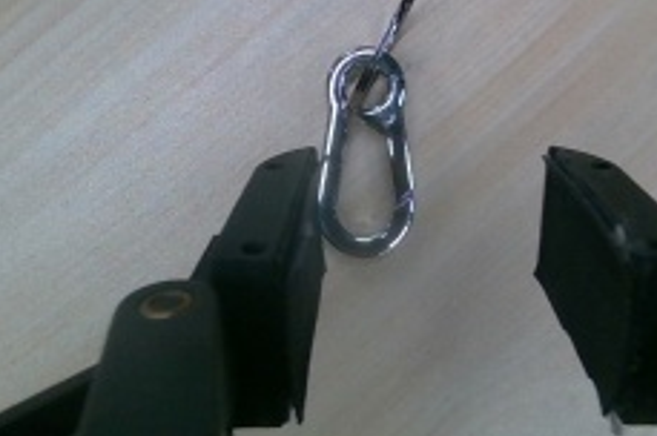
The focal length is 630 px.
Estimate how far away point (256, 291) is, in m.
0.071
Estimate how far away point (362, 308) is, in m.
0.150
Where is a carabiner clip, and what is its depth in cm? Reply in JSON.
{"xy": [383, 119], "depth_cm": 15.0}
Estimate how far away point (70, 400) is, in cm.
6.4
